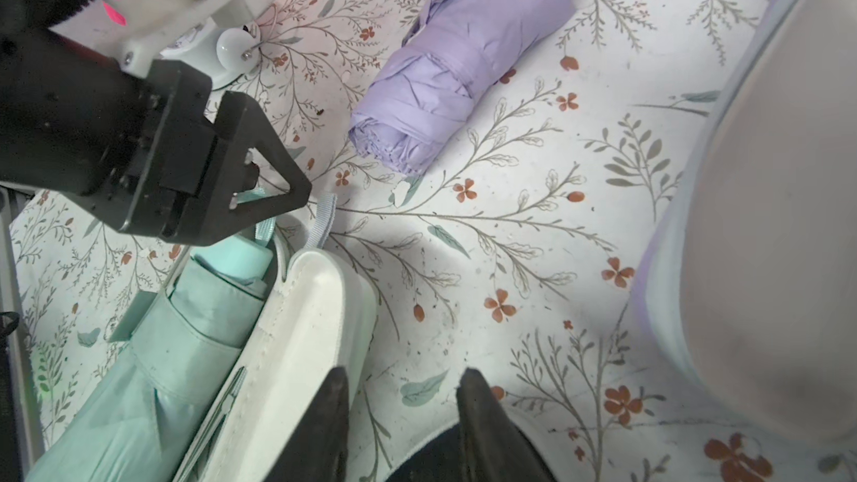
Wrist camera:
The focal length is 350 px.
Seen from the camera, the lilac umbrella seen at (x=499, y=2) lies at a depth of 19.5 cm.
With respect to the fingers, the lilac umbrella seen at (x=499, y=2) is located on the right.
